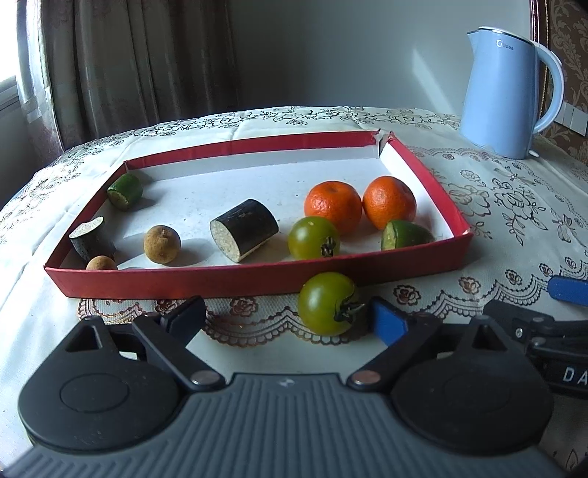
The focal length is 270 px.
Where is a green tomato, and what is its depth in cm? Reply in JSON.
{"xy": [313, 238], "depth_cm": 16.7}
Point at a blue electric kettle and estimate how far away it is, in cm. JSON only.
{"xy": [501, 105], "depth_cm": 32.2}
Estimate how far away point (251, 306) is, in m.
0.166
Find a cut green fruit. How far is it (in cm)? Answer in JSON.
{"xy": [399, 233], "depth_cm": 16.7}
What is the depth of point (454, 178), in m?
0.290
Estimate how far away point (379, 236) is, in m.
0.208
